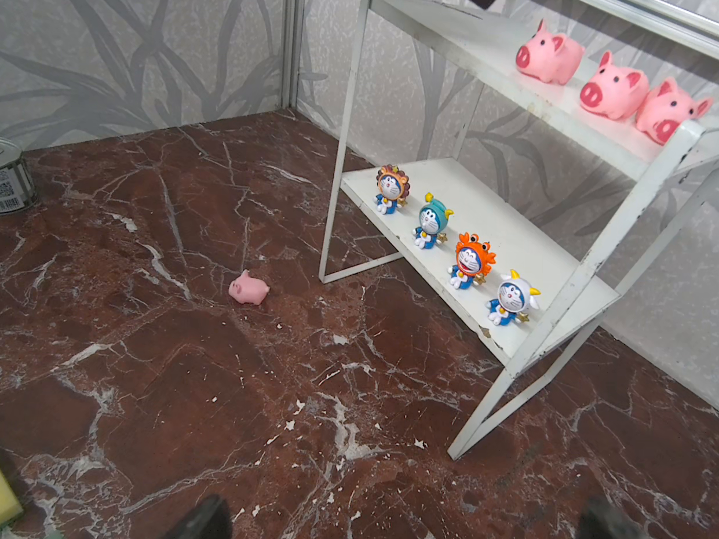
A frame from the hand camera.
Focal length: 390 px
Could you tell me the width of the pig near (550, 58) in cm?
4.0

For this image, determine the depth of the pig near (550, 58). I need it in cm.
27.4

